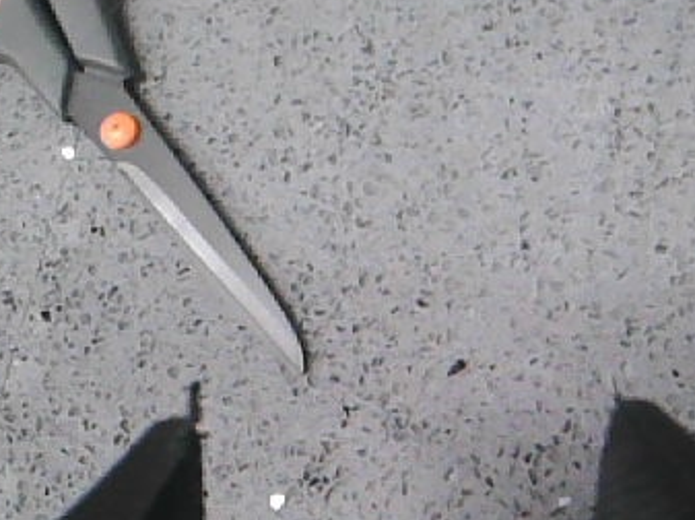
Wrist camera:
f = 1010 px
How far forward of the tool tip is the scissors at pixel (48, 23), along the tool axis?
181 mm

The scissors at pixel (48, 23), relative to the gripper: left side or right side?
left

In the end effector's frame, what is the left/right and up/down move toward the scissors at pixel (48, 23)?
left 96 mm and up 21 mm

